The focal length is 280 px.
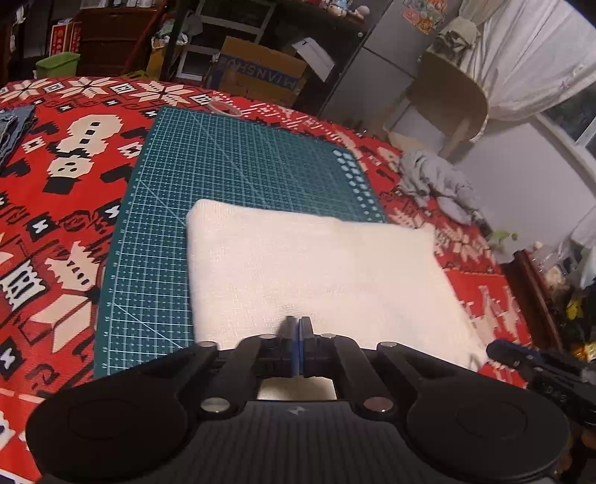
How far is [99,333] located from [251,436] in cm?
14.2

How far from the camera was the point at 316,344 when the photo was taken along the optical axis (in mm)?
113

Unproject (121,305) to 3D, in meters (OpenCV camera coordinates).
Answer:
(-0.115, 0.030, 0.152)

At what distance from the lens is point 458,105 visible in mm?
543

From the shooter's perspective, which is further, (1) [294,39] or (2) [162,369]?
(1) [294,39]

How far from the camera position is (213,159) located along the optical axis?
0.899 feet

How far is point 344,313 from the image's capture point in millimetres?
194

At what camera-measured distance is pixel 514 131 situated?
94.7cm

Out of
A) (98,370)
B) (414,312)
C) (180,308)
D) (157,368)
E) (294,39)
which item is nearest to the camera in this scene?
(157,368)

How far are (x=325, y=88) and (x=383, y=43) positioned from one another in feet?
1.499

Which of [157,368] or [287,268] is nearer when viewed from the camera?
[157,368]

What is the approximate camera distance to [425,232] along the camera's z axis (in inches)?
13.02

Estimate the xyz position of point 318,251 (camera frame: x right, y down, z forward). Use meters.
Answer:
(0.016, -0.007, 0.214)

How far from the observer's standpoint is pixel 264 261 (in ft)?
0.610

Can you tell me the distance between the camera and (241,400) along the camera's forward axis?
6.2 cm

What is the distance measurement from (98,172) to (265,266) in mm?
187

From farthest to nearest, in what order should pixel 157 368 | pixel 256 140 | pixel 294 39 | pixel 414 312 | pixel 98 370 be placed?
pixel 294 39 → pixel 256 140 → pixel 414 312 → pixel 98 370 → pixel 157 368

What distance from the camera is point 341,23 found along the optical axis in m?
1.073

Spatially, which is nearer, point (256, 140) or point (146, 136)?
point (146, 136)

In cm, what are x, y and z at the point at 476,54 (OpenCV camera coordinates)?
(98.1, -113.2, 96.1)

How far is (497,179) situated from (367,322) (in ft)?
4.480

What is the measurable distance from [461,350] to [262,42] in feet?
6.090

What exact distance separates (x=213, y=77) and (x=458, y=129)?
1321 millimetres
